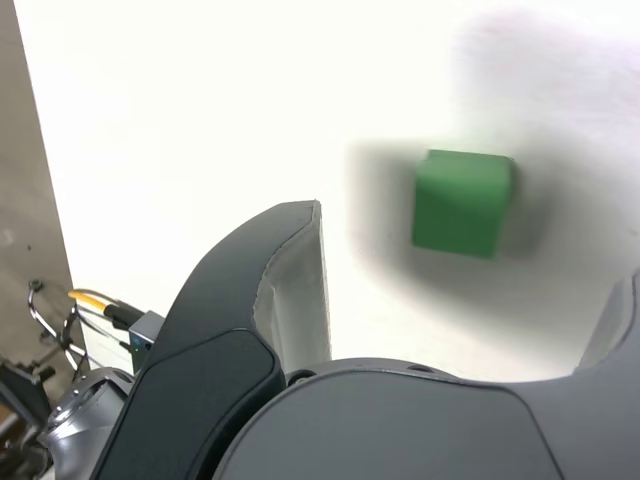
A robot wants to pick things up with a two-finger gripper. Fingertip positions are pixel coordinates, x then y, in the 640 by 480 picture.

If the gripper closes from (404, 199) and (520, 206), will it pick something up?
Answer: Yes

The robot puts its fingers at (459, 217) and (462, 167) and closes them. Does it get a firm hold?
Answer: No

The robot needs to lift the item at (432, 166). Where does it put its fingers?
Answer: [[402, 186], [524, 200]]

